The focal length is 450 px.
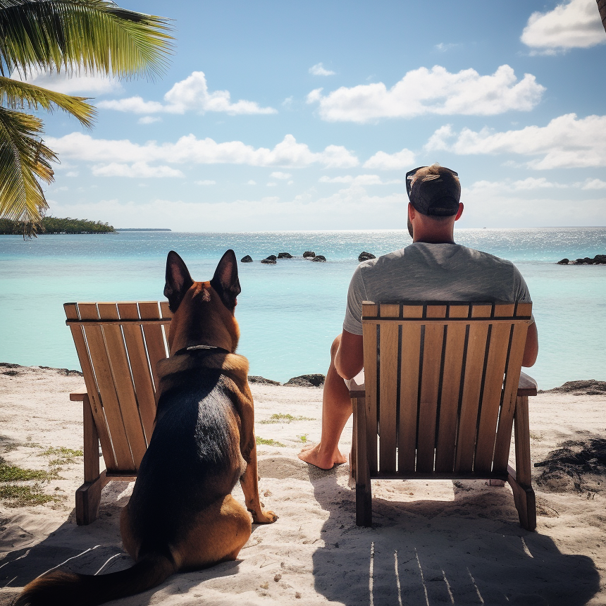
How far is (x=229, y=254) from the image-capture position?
8.92 feet

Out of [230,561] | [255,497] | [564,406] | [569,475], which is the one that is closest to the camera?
[230,561]

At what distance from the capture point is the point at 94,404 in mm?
2882

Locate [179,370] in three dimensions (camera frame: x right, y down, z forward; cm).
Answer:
(-69, 38, 250)

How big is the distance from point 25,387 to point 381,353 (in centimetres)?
579

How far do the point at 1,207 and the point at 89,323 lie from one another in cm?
624

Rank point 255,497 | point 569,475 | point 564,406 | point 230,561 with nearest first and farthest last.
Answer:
point 230,561 → point 255,497 → point 569,475 → point 564,406

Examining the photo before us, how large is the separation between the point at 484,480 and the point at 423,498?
0.60m

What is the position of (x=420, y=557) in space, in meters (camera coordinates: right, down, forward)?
(0.57, 1.22, 2.20)

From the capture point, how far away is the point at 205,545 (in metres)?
2.07

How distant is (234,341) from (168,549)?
122 cm

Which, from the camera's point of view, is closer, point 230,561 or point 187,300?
point 230,561

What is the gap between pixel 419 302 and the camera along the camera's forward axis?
2.31m

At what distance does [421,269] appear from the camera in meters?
2.50

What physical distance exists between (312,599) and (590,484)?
2.21 metres

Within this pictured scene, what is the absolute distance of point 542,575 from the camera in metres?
2.01

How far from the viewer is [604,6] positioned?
355cm

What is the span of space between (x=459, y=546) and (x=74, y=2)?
8.00 m

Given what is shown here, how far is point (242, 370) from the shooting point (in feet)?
8.68

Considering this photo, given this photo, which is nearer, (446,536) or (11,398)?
(446,536)

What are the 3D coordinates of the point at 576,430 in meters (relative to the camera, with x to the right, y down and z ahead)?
(2.49, 1.16, 4.12)

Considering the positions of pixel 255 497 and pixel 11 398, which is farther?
pixel 11 398

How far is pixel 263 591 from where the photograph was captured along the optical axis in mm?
1905
